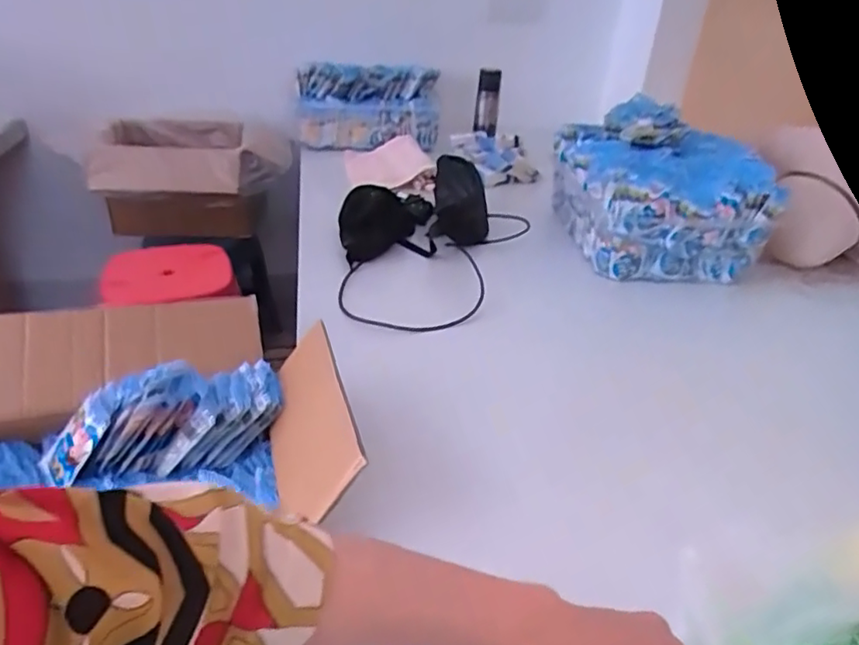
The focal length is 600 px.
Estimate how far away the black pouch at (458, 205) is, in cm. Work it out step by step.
Endpoints: (458, 156), (458, 246)
Real span ≈ 18.5 cm
Span in the image = 246 - 156 = 90 px
Depth = focal length × real span / span in the image = 600 × 18.5 / 90 = 123.3 cm
